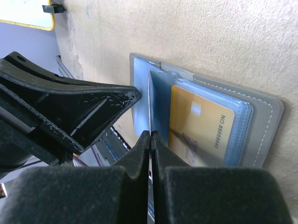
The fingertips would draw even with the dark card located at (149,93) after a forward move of 1.8 inches.
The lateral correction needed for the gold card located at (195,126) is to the right.
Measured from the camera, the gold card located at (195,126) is 5.2 inches away.
